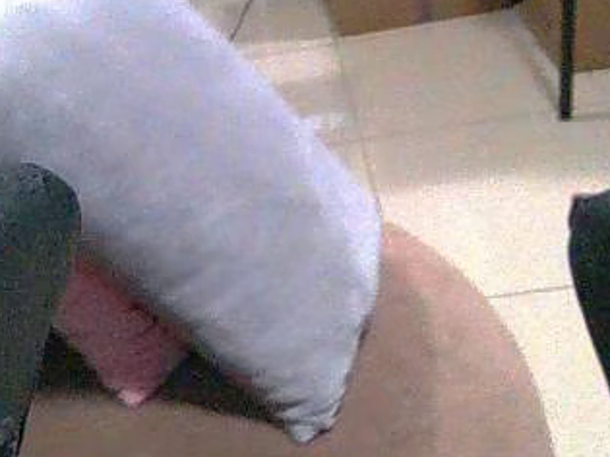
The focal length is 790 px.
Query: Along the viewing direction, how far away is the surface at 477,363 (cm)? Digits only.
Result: 65.8
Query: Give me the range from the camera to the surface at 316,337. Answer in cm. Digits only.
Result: 57.8
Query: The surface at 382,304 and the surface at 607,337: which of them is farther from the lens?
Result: surface at 382,304
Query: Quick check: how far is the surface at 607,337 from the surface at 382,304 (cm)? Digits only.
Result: 62.2
